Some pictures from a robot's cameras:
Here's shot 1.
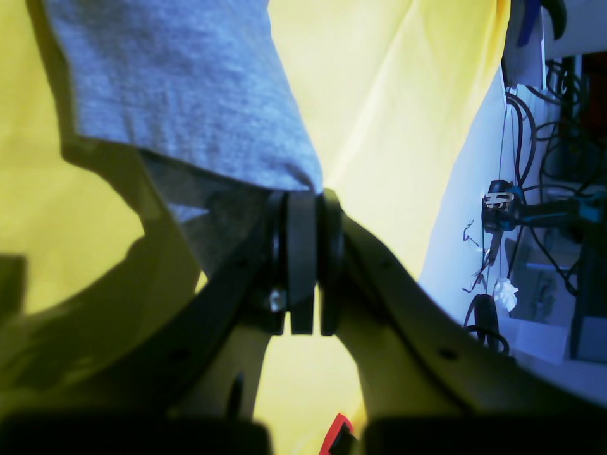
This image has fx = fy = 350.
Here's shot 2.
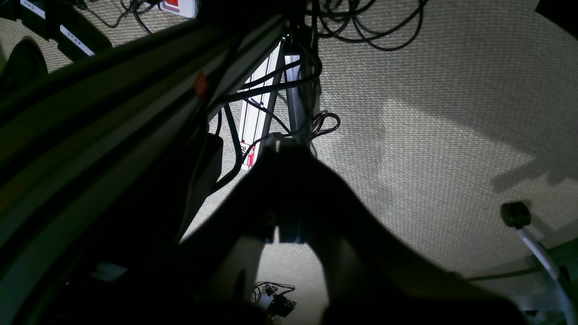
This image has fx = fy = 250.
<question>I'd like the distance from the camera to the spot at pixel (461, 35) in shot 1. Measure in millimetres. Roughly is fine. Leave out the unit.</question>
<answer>456</answer>
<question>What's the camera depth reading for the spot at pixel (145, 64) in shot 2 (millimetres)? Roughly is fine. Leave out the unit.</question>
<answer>198</answer>
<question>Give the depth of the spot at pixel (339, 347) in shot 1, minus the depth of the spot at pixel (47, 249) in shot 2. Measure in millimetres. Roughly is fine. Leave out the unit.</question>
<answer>207</answer>
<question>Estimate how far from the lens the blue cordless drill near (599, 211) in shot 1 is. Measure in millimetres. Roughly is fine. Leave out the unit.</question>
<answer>534</answer>
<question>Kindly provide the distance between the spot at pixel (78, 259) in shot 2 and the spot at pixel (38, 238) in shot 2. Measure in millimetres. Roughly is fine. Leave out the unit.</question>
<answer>32</answer>
